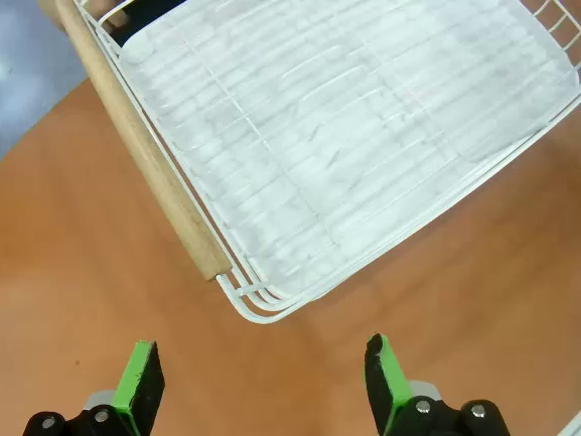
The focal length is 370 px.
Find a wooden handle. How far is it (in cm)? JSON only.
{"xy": [196, 239], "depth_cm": 16.4}
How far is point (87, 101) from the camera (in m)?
0.337
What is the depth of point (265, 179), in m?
0.302
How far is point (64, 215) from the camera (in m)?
0.326
